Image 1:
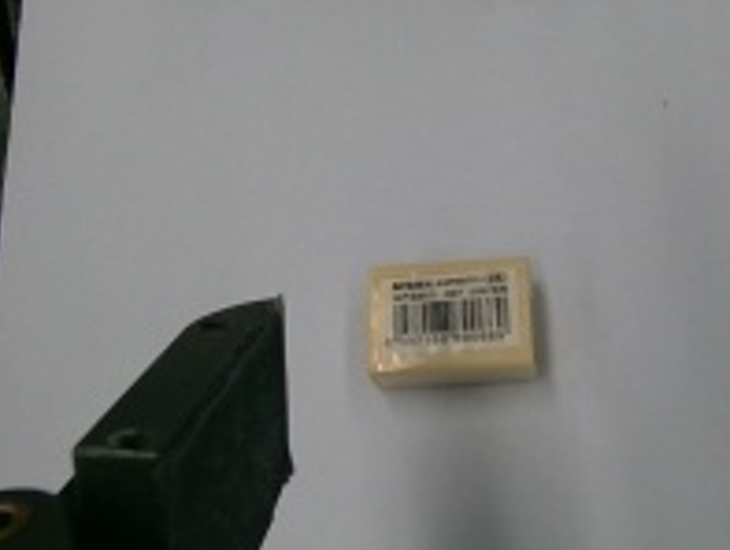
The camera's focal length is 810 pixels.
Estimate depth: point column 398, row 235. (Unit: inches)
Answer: 7 inches
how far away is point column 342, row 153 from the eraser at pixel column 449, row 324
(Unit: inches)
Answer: 2 inches
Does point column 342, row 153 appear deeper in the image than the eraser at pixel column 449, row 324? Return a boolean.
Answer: true
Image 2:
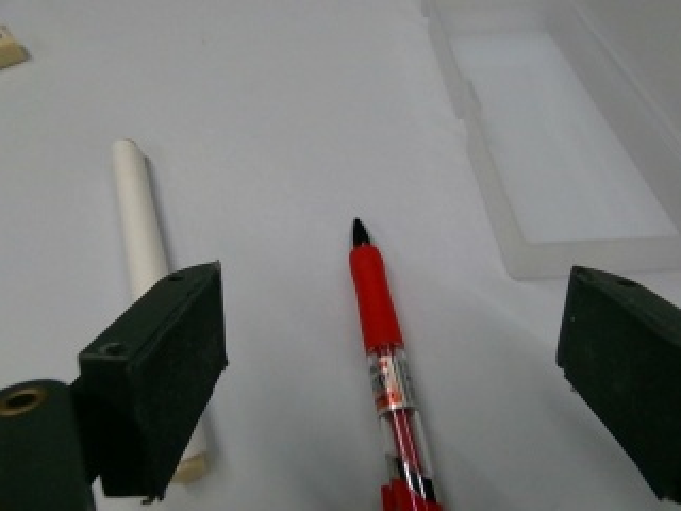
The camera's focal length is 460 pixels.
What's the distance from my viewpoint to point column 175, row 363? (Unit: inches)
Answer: 3 inches
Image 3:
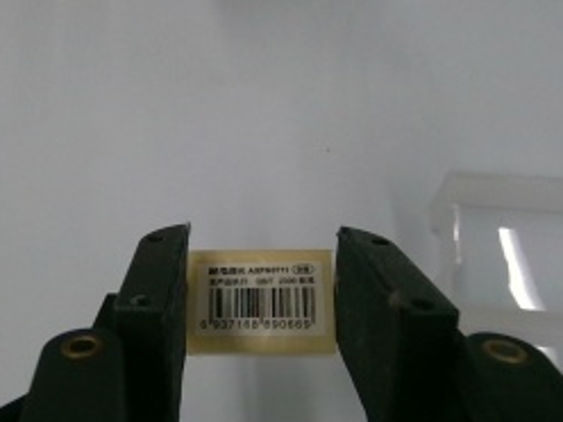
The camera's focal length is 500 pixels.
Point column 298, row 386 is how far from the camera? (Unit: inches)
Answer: 6 inches
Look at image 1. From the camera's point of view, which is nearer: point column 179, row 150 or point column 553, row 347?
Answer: point column 553, row 347
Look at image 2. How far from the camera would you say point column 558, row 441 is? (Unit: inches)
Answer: 5 inches
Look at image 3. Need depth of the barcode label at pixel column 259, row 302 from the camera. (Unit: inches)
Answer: 3 inches
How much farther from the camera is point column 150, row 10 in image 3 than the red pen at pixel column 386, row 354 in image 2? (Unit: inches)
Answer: 3 inches
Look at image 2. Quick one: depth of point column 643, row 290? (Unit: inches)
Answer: 3 inches
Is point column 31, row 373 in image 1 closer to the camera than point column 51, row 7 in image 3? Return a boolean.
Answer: true
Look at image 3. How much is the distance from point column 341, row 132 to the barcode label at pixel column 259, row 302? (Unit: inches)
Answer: 5 inches
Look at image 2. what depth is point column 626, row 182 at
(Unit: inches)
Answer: 7 inches
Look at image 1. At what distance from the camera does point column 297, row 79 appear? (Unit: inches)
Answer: 8 inches
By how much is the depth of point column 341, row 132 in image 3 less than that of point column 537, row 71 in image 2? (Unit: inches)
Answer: 2 inches
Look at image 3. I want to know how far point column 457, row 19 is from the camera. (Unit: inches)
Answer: 8 inches
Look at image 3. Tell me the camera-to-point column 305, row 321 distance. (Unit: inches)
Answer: 3 inches
